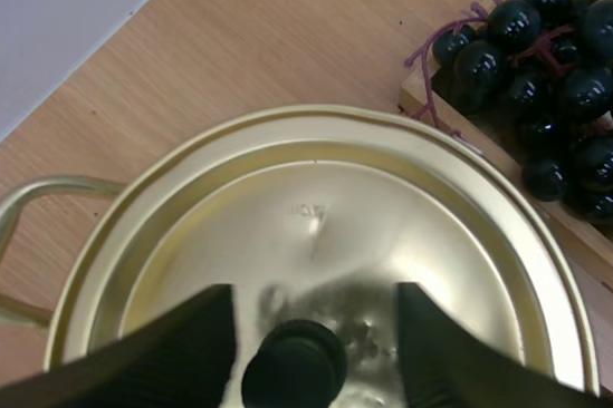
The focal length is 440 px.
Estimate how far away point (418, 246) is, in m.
0.142
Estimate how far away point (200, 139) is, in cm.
14.8
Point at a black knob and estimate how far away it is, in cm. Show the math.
Location: (295, 376)
Edges: (257, 354), (331, 401)
Size in the image = √((331 − 257)² + (401 − 354)²) = 88 px
Physical size ≈ 2.1 cm
Distance = focal length × physical size ÷ size in the image = 440 × 2.1 ÷ 88 = 10.5 cm
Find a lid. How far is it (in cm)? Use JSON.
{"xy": [310, 206], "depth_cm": 14.8}
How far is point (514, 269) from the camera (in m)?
0.138
